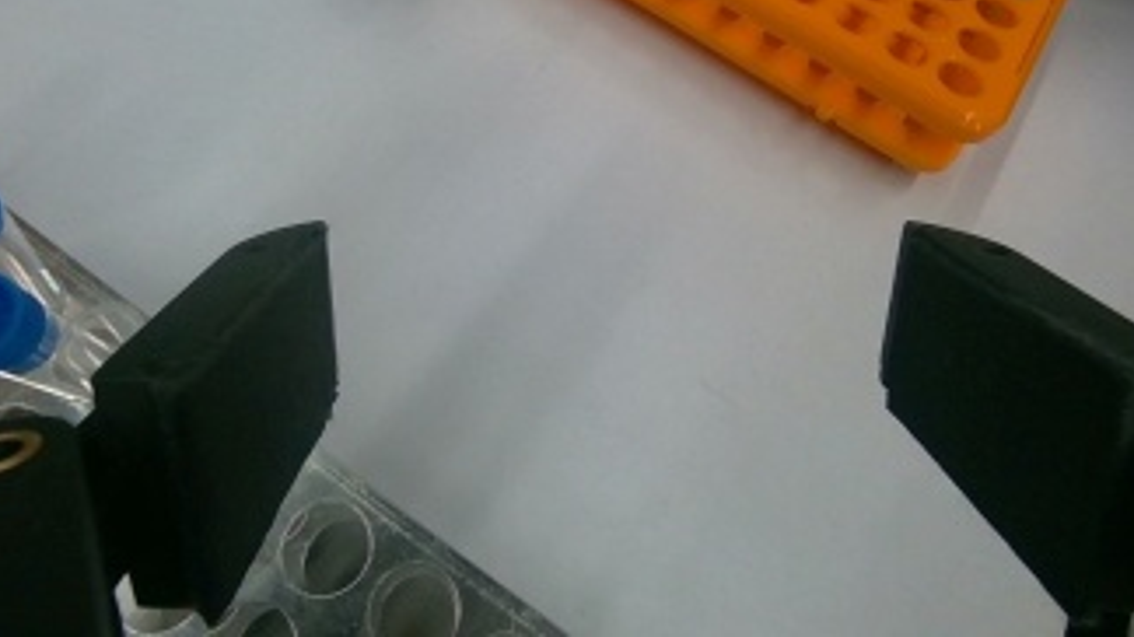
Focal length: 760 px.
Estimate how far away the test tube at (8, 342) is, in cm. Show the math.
Real size ~ 1.5 cm
Endpoints: (0, 372), (24, 292)
Apparent size = sqrt((24 - 0)**2 + (372 - 292)**2) = 84 px
Distance from the camera = focal length * real size / apparent size = 760 * 1.5 / 84 = 13.6 cm
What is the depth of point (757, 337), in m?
0.28
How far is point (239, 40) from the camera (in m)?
0.31
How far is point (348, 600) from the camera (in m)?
0.16
